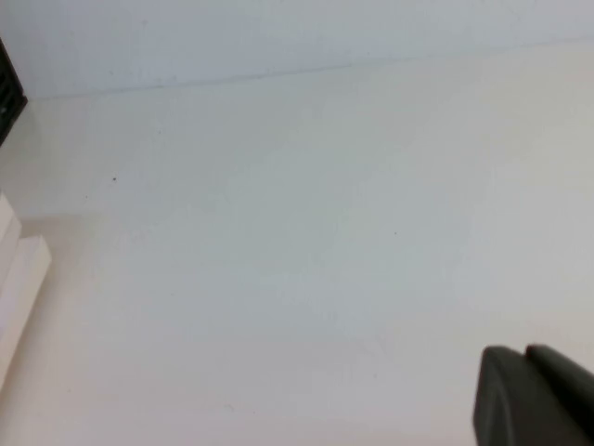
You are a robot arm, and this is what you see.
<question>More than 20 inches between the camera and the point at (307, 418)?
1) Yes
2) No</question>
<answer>2</answer>
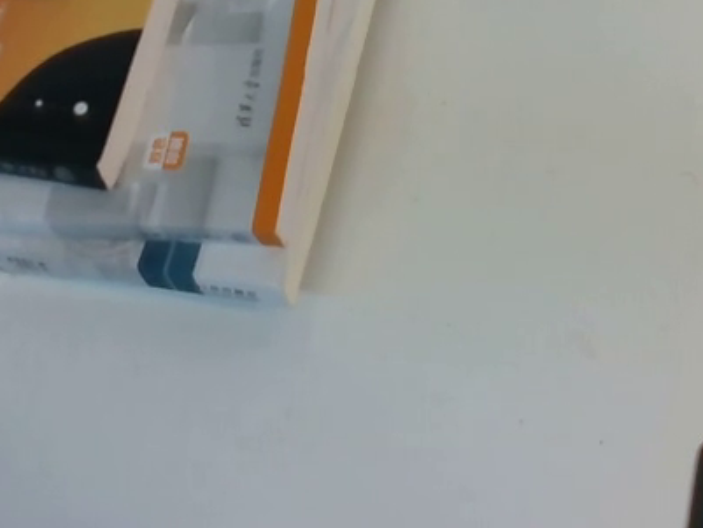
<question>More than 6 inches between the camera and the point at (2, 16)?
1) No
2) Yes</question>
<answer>2</answer>
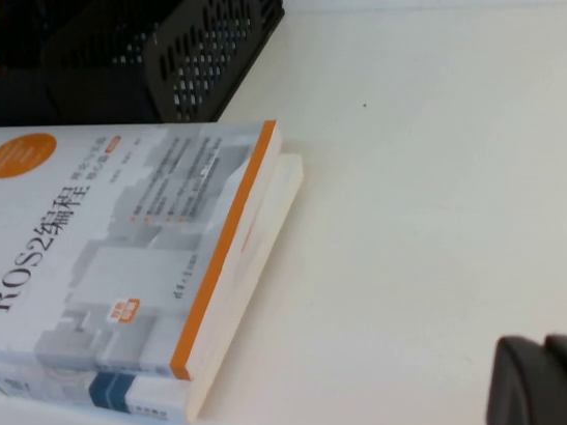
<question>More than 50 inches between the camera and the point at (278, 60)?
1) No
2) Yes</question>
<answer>1</answer>
